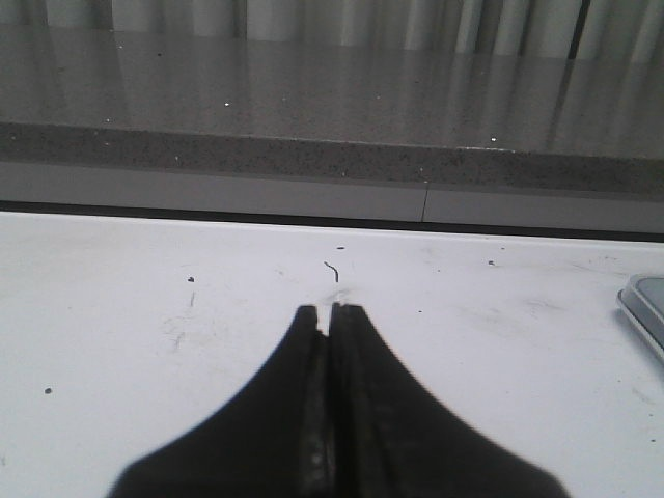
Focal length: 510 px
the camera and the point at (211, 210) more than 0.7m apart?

no

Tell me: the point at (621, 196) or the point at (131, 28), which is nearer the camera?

the point at (621, 196)

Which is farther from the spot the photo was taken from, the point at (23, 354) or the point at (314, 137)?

the point at (314, 137)

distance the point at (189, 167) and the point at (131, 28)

0.718m

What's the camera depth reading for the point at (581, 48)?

1.073m

